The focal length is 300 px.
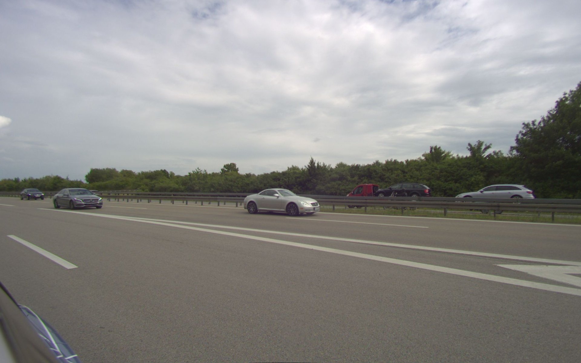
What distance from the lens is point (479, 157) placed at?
3193 cm

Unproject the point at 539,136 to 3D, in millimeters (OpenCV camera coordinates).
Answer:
(23548, -3970, 27988)

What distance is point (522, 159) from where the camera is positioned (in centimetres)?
3050

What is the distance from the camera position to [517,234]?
8657 mm

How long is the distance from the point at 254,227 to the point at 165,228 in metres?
3.23

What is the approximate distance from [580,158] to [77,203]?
3991 centimetres

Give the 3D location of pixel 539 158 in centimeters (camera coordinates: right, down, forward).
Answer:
(2301, -192, 2740)

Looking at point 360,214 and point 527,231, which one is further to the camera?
point 360,214

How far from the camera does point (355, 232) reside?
9480 mm

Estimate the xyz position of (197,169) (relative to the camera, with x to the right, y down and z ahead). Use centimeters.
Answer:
(-2325, -277, 7943)

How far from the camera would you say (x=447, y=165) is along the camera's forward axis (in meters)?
33.7

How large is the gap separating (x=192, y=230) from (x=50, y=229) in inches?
209

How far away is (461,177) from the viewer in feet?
104

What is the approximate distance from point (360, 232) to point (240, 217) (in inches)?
287

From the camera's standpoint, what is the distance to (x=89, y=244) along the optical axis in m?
7.79

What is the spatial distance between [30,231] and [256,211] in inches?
363

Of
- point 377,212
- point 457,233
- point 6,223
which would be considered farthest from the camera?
point 377,212

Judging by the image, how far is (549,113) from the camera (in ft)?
95.8

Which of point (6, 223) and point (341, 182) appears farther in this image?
point (341, 182)

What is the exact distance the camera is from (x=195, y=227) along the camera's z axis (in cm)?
1084

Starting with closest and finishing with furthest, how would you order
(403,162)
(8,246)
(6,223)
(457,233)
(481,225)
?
(8,246), (457,233), (481,225), (6,223), (403,162)

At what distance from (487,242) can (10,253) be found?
1116 cm

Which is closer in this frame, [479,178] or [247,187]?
[479,178]
